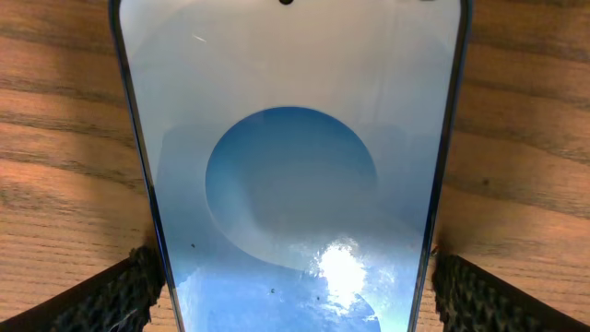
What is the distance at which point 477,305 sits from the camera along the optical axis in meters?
0.08

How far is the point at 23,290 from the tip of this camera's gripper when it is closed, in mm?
91

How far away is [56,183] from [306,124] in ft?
0.24

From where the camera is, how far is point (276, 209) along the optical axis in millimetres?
78

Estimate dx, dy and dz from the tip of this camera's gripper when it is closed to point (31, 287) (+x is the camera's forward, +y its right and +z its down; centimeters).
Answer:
(0.3, -8.7, 0.6)

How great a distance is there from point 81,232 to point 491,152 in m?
0.12

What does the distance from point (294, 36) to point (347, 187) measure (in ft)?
0.12

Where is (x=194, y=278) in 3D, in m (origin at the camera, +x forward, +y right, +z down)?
(0.087, -0.030, 0.033)

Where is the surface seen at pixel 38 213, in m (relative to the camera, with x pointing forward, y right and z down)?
(0.088, -0.077, 0.014)

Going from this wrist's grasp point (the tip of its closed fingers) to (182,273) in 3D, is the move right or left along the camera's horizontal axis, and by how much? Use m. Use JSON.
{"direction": "left", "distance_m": 0.032}

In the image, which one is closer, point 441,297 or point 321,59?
point 321,59

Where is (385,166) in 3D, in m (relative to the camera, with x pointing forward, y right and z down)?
(0.072, 0.021, 0.000)

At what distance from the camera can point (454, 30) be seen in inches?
2.40

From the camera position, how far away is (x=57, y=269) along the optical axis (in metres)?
0.10

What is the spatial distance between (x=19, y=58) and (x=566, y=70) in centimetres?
13.3

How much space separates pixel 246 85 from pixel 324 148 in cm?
2.3

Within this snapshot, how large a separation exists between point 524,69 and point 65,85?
0.373 ft

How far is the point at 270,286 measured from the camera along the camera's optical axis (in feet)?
0.28

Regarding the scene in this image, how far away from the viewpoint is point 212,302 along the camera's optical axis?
9.0cm

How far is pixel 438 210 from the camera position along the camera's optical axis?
0.286 ft

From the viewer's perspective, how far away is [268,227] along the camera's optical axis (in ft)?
0.26

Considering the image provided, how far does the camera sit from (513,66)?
0.07 metres

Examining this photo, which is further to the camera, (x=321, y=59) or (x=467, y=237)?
(x=467, y=237)

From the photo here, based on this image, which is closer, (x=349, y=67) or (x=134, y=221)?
(x=349, y=67)
